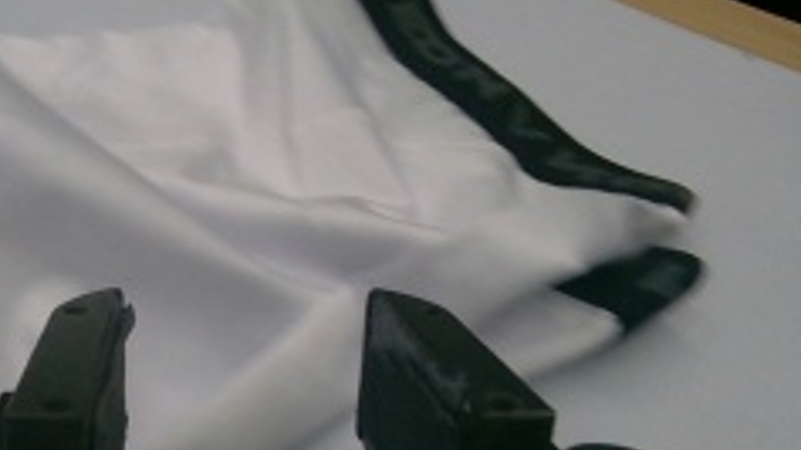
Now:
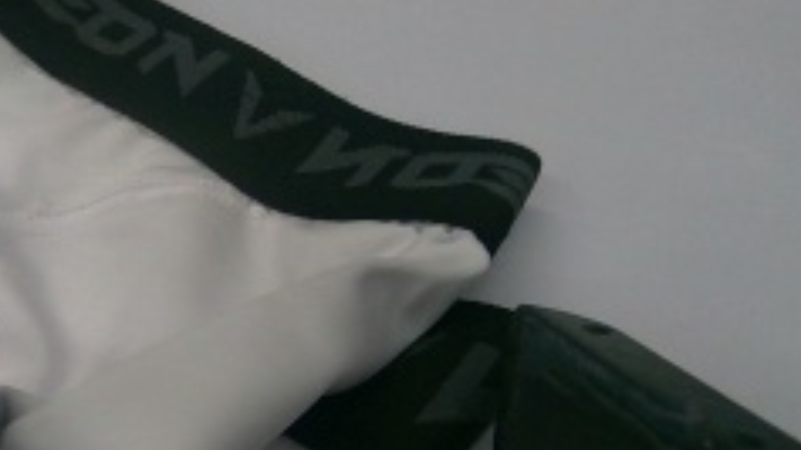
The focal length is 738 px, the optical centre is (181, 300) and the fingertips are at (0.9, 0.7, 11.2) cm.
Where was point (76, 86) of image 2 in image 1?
[417, 73]
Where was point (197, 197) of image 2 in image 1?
[491, 152]
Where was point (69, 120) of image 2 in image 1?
[414, 91]
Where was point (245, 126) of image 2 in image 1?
[517, 129]
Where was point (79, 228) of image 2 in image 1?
[419, 152]
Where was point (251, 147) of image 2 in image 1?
[521, 141]
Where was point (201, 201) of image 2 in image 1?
[493, 155]
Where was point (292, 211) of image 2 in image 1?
[545, 180]
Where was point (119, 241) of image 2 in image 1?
[444, 164]
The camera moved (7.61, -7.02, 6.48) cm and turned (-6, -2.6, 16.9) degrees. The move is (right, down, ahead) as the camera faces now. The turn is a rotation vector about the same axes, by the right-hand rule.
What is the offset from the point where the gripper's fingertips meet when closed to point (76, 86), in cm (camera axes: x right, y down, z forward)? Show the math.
Match in image 1: (417, 73)
Lens distortion: small
With the camera's turn undone = (417, 73) rotated by (6, 2.6, -16.9) degrees = (372, -86)
Shift in x = 372 − 76 = 296 px
Pixels from centre = 372 − 181 = 191 px
Depth = (focal length × move right − pixels from centre × move ahead) ÷ shift = (738 × 7.61 − 191 × 6.48) ÷ 296 = (5616.18 − 1237.68) ÷ 296 = 4378.5 ÷ 296 = 14.8 cm
Right of the camera = (x − centre x) × depth ÷ focal length = (76 − 181) × 14.8 ÷ 738 = -2.1 cm
Down from the camera = (y − centre y) × depth ÷ focal length = (86 − 300) × 14.8 ÷ 738 = -4.3 cm
From the fingertips = (right, down, depth) − fingertips = (-2.1, -4.3, 14.8) − (0.9, 0.7, 11.2) = (-3.0, -5.0, 3.6) cm
Between the fingers? no
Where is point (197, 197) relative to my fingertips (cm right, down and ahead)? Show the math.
Match in image 1: (491, 152)
Lens distortion: small
With the camera's turn undone = (491, 152) rotated by (6, 2.6, -16.9) degrees = (470, -28)
Shift in x = 470 − 197 = 273 px
Pixels from centre = 470 − 181 = 289 px
Depth = (focal length × move right − pixels from centre × move ahead) ÷ shift = (738 × 7.61 − 289 × 6.48) ÷ 273 = (5616.18 − 1872.72) ÷ 273 = 3743.46 ÷ 273 = 13.7 cm
Right of the camera = (x − centre x) × depth ÷ focal length = (197 − 181) × 13.7 ÷ 738 = 0.3 cm
Down from the camera = (y − centre y) × depth ÷ focal length = (197 − 300) × 13.7 ÷ 738 = -1.9 cm
From the fingertips = (right, down, depth) − fingertips = (0.3, -1.9, 13.7) − (0.9, 0.7, 11.2) = (-0.6, -2.6, 2.5) cm
Between the fingers? no
